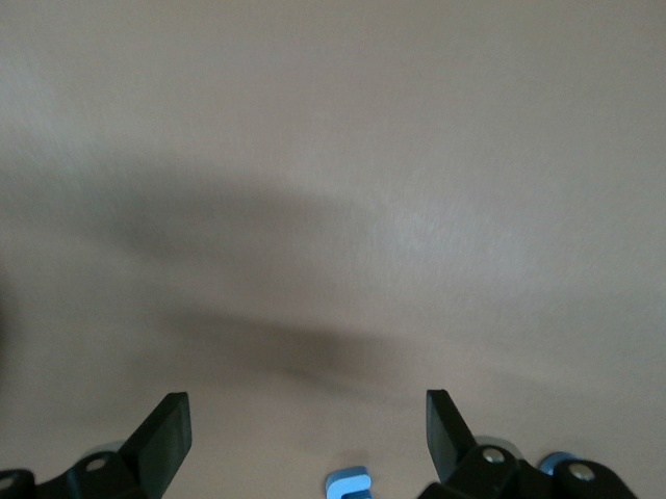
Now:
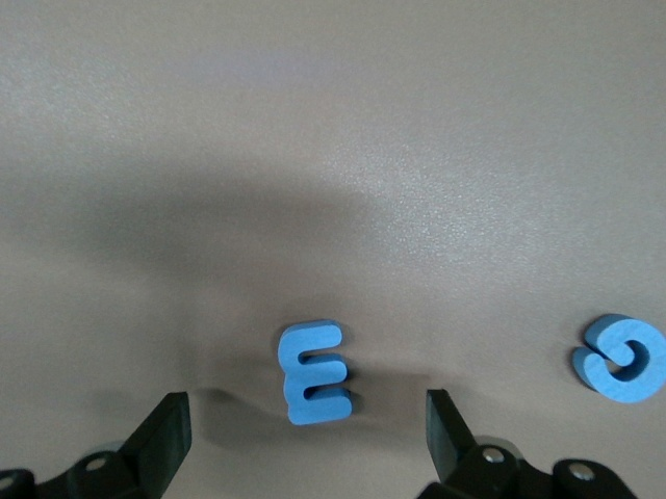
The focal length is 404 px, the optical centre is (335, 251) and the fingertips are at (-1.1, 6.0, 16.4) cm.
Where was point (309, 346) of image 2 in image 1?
[349, 490]
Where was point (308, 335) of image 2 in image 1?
[348, 483]
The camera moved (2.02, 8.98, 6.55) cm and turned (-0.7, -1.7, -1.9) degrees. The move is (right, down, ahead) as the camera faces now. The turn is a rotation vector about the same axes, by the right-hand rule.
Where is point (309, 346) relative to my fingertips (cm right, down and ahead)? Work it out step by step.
Match in image 1: (349, 490)
Lens distortion: small
With the camera's turn undone = (349, 490) rotated by (0.7, 1.7, 1.9) degrees = (353, 484)
Disparity in y = 484 - 346 = 138 px
Pixels from centre = 484 - 251 = 233 px
Depth = (focal length × move down - pixels from centre × move ahead) / disparity = (404 × 8.98 - 233 × 6.55) / 138 = (3627.92 - 1526.15) / 138 = 2101.77 / 138 = 15.2 cm
Right of the camera = (x - centre x) × depth / focal length = (309 - 335) × 15.2 / 404 = -1.0 cm
Down from the camera = (y - centre y) × depth / focal length = (346 - 251) × 15.2 / 404 = 3.6 cm
From the fingertips = (right, down, depth) - fingertips = (-1.0, 3.6, 15.2) - (-1.1, 6.0, 16.4) = (0.1, -2.4, -1.2) cm
Is that point where the fingertips would close? no
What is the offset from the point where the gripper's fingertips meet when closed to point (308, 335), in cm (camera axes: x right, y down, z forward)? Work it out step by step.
Match in image 1: (348, 483)
Lens distortion: small
With the camera's turn undone = (348, 483) rotated by (0.7, 1.7, 1.9) degrees = (352, 477)
Disparity in y = 477 - 335 = 142 px
Pixels from centre = 477 - 251 = 226 px
Depth = (focal length × move down - pixels from centre × move ahead) / disparity = (404 × 8.98 - 226 × 6.55) / 142 = (3627.92 - 1480.3) / 142 = 2147.62 / 142 = 15.1 cm
Right of the camera = (x - centre x) × depth / focal length = (308 - 335) × 15.1 / 404 = -1.0 cm
Down from the camera = (y - centre y) × depth / focal length = (335 - 251) × 15.1 / 404 = 3.1 cm
From the fingertips = (right, down, depth) - fingertips = (-1.0, 3.1, 15.1) - (-1.1, 6.0, 16.4) = (0.1, -2.9, -1.3) cm
Is that point where the fingertips would close? no
